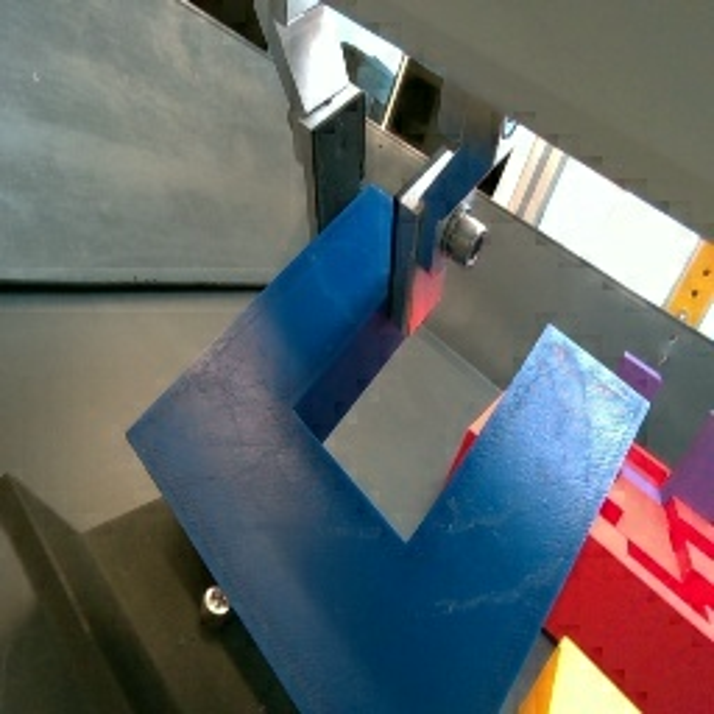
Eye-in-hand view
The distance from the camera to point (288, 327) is 18 cm.
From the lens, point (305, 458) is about 15 cm away.
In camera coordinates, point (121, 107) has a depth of 32 cm.
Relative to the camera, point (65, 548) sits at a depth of 13 cm.
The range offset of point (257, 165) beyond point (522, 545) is 30 cm.
